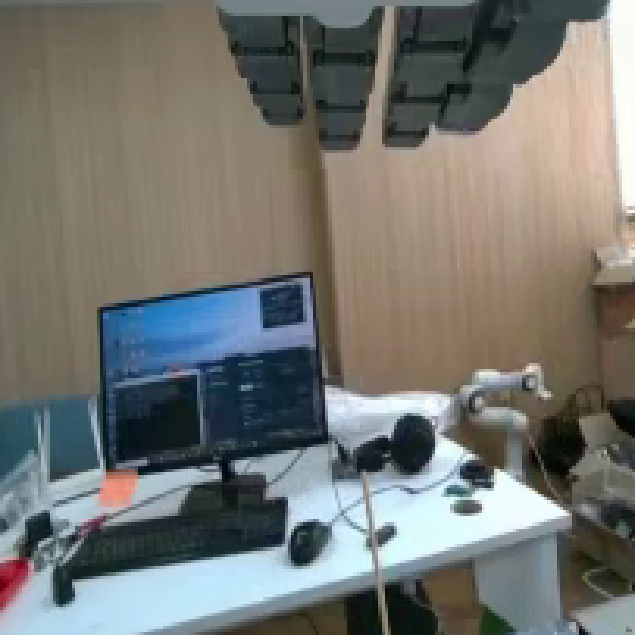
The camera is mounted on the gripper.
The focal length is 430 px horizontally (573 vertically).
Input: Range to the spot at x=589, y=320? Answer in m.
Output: 3.03
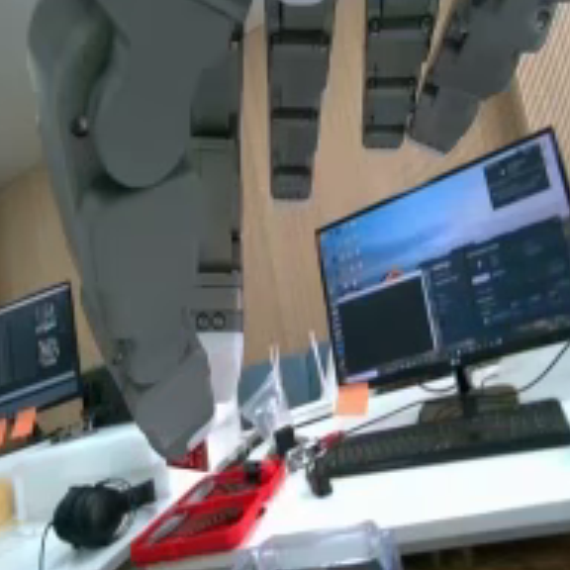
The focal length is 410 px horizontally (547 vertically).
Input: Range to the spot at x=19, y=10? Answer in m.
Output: 2.55
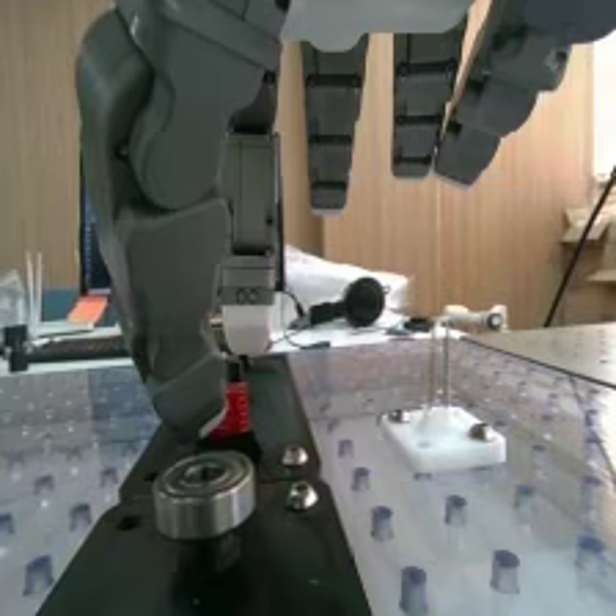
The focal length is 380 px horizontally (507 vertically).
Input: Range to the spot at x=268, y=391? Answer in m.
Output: 0.22
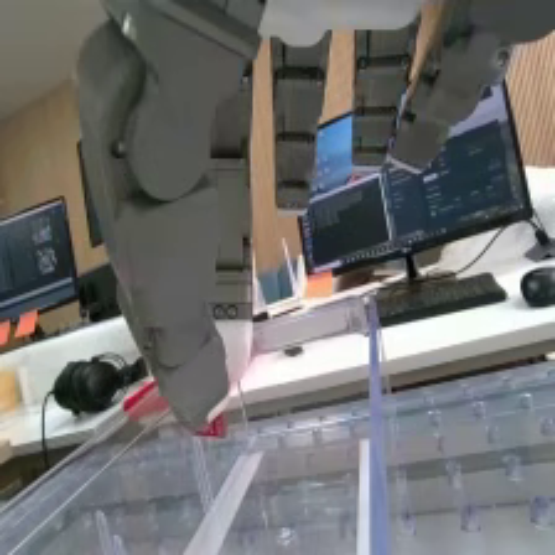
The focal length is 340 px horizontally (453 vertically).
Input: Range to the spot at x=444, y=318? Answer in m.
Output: 0.62
